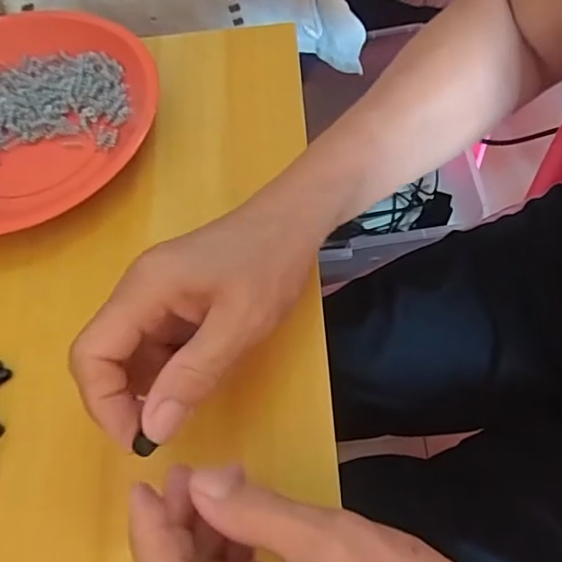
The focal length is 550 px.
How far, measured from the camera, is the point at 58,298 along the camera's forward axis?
36.0cm

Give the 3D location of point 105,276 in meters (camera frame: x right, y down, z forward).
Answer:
(-0.105, -0.003, 0.367)

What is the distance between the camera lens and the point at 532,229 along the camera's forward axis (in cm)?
45.3

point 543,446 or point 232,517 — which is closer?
point 232,517

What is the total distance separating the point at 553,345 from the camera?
40.4cm

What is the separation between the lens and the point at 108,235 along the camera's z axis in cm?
37.2

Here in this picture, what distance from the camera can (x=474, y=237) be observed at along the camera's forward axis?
18.97 inches

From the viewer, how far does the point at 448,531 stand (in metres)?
0.37

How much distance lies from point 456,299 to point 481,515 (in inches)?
6.60

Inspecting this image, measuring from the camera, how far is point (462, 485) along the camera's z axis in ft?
1.26

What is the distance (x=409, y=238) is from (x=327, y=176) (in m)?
0.28

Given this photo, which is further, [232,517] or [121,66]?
[121,66]

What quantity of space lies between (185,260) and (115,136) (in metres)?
0.20

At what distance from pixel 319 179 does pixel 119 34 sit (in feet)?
0.78

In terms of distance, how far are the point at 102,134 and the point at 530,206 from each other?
0.36 meters

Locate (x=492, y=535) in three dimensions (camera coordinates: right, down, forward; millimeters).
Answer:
(148, 174, 360)

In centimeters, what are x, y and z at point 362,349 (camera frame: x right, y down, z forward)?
(7.4, 5.7, 45.4)

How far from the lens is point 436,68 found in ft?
1.01

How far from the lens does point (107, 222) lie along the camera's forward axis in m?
0.37

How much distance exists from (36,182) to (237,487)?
0.27 meters
